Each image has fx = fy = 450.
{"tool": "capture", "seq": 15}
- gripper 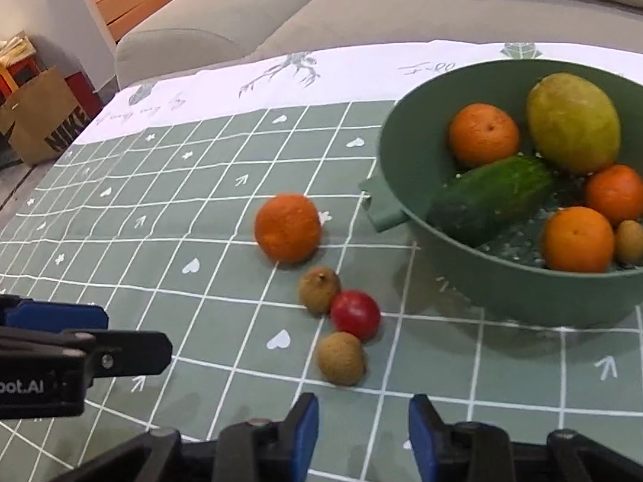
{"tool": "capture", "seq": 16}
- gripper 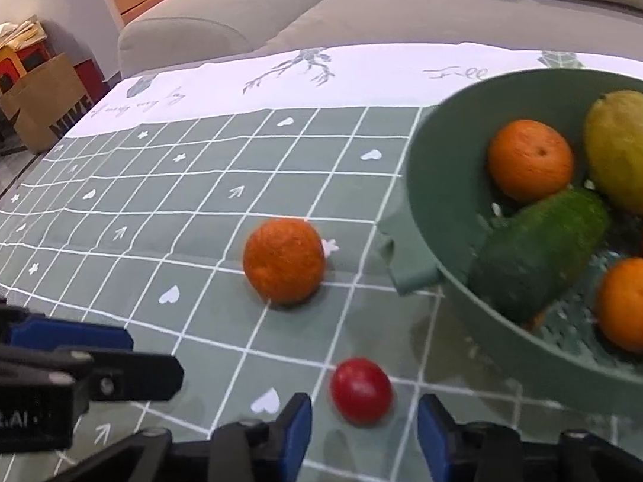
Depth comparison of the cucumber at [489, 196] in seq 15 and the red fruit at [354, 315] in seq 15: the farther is the red fruit.
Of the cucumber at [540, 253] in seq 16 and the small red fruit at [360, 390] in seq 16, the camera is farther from the small red fruit.
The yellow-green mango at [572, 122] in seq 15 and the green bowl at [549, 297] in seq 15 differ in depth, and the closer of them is the green bowl.
